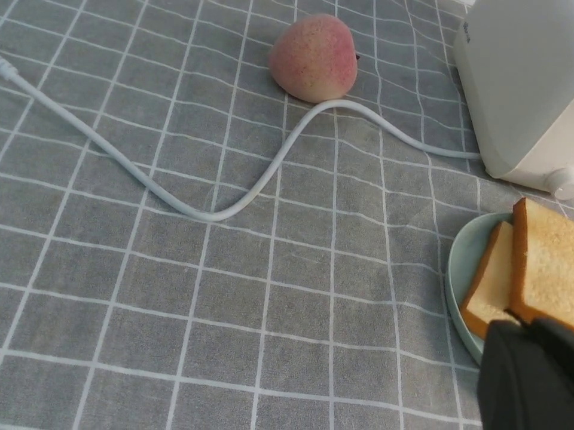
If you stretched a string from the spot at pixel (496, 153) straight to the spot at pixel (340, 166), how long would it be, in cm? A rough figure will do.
15
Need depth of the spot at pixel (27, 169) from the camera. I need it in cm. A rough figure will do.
36
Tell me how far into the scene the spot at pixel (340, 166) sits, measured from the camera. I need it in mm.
473
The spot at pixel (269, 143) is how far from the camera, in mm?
458
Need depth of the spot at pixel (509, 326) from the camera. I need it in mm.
107
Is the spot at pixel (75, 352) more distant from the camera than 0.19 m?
yes
